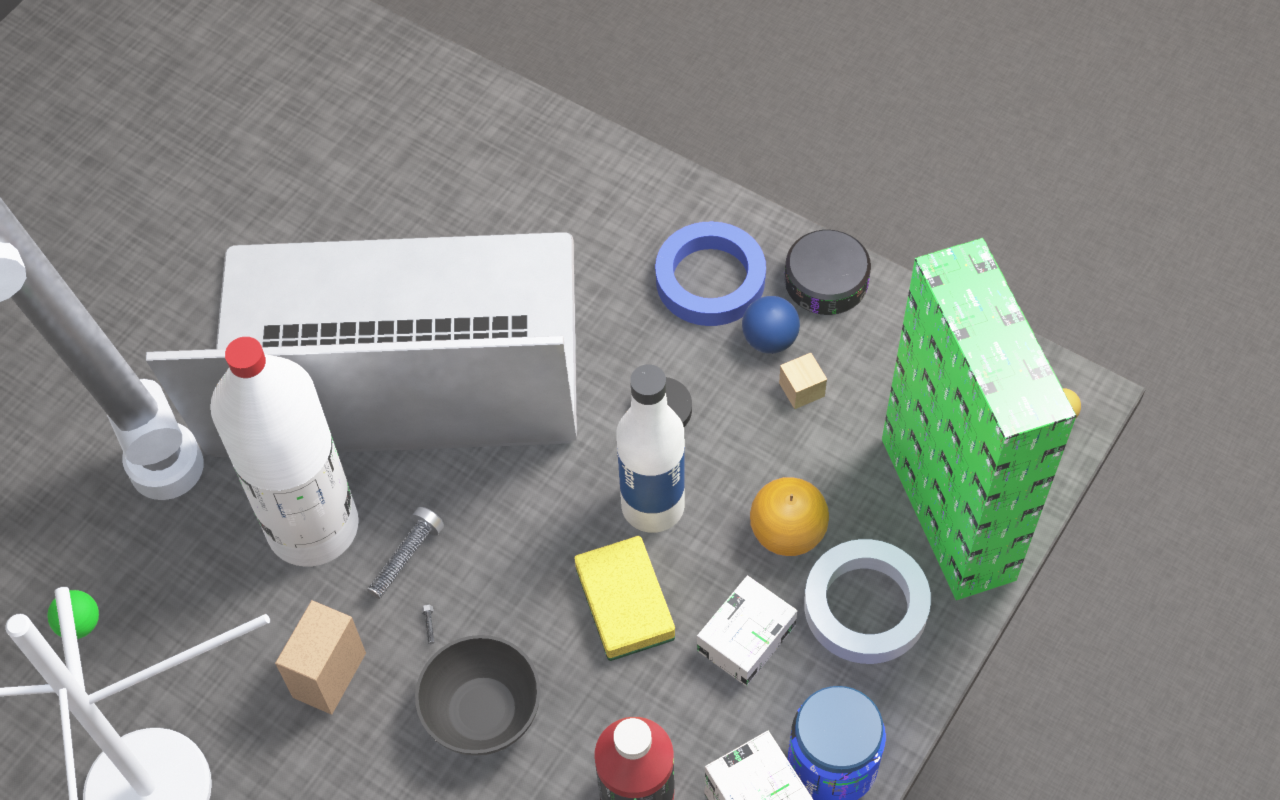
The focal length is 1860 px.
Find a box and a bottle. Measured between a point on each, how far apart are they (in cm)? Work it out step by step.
Box: pixel (321, 657), depth ≈ 160.1 cm
Bottle: pixel (651, 455), depth ≈ 162.1 cm
Offset across the image ≈ 33.3 cm
Depth offset = 162.1 − 160.1 = 2.0 cm
Total distance = √(offset across the image² + depth offset²) = √(33.3² + 2.0²) = 33.4 cm
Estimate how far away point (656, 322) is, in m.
1.86
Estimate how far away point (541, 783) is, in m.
1.63
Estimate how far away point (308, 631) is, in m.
1.61
